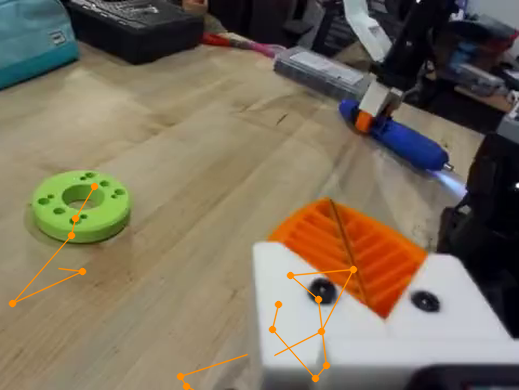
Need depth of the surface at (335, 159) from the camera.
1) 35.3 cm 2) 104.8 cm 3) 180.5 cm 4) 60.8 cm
4
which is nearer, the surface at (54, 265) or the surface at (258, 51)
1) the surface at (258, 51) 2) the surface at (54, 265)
2
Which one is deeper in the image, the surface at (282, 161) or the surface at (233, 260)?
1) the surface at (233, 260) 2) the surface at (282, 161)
2
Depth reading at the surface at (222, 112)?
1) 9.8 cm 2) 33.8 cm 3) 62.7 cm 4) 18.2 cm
3
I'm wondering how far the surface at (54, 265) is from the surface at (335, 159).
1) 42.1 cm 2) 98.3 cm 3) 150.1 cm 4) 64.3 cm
1
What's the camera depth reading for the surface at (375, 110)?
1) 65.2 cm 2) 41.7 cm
1
